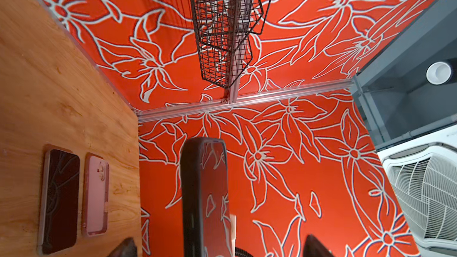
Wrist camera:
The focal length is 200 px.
Prompt: Quick question: if the gripper goes left, does it move toward the phone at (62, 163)? Write 1 for yes and 0 for no.
Response: 1

Prompt: Looking across the image horizontally, which side of the pink case at (97, 169) are the gripper fingers on?
Response: Right

Prompt: Would the fingertips overshoot the level of the phone were the gripper moved 0.4 meters forward along its axis? Write 1 for yes and 0 for no.
Response: 1

